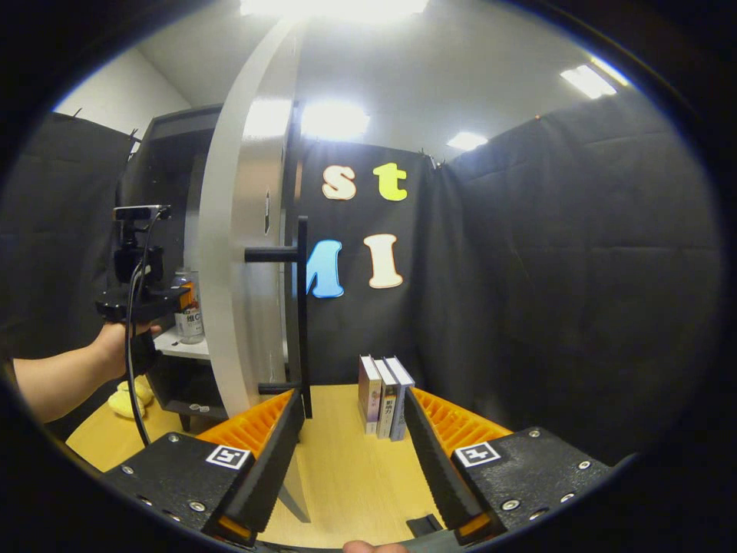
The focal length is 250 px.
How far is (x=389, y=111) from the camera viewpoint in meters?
1.271

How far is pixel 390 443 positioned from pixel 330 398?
276 mm

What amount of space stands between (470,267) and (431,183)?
1.865ft

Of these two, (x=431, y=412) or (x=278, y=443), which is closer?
(x=278, y=443)

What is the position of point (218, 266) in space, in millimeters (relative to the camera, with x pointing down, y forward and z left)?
(-5, 96, 68)

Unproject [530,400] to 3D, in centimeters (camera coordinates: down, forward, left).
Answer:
(47.7, 60.4, -57.5)

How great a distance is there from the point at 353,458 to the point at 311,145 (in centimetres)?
150.1

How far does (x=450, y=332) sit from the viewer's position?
974 millimetres

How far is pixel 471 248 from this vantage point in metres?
0.952

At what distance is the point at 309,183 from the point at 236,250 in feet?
3.686

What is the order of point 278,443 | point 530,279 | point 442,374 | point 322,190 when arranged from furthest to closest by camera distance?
point 322,190 → point 442,374 → point 530,279 → point 278,443

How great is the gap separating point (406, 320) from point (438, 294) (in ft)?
0.648

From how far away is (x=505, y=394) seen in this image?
70.5 centimetres

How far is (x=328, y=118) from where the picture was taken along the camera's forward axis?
3.842 feet

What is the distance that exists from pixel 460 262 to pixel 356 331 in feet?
1.823

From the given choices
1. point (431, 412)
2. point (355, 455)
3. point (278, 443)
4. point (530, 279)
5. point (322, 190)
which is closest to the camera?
point (278, 443)

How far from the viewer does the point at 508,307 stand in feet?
2.555

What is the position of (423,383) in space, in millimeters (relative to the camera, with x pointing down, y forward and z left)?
(566, 1031, -266)

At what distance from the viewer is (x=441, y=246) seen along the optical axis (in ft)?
3.549

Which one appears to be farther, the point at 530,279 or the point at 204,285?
the point at 530,279

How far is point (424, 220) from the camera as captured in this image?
116.9 cm

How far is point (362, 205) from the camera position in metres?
1.136
